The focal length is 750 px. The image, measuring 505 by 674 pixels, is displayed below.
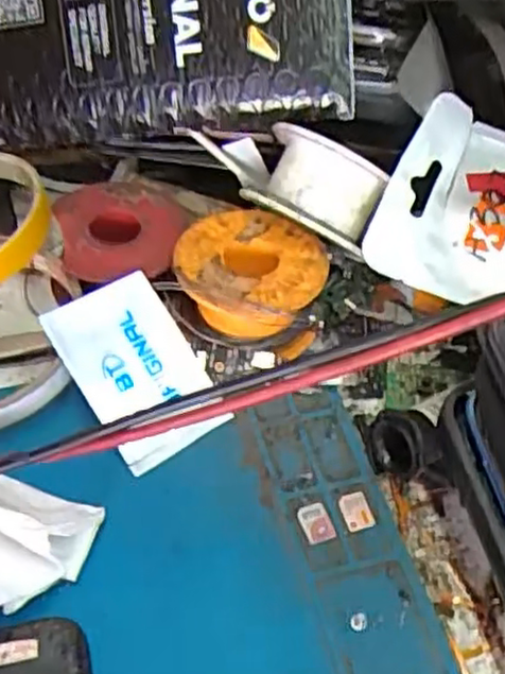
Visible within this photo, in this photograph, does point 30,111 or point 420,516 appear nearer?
point 420,516

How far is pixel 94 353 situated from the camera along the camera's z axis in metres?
0.251

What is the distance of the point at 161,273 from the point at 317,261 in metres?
0.055

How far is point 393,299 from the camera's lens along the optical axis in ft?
0.956

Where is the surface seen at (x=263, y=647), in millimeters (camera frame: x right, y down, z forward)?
(3, 89, 207)

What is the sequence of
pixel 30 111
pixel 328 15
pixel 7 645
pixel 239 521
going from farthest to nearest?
1. pixel 30 111
2. pixel 328 15
3. pixel 239 521
4. pixel 7 645

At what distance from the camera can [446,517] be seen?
0.237 meters

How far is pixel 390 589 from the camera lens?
0.218 m

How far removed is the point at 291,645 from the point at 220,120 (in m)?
0.187

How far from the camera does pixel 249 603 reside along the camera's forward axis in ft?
0.709

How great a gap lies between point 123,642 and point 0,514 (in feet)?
0.164

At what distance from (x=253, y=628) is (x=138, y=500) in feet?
0.177

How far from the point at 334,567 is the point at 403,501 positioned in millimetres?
33

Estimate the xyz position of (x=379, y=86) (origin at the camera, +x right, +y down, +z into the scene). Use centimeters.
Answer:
(4.9, -9.6, 29.9)

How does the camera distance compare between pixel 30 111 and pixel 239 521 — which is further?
pixel 30 111

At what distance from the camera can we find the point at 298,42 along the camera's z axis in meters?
0.269

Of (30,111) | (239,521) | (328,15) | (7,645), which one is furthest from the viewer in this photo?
(30,111)

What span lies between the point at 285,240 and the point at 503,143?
8.6 cm

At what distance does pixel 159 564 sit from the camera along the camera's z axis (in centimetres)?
22.1

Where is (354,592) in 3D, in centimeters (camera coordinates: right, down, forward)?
(3.1, 7.7, 21.7)

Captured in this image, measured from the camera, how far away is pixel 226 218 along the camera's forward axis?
0.927 ft

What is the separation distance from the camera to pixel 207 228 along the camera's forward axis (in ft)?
0.916
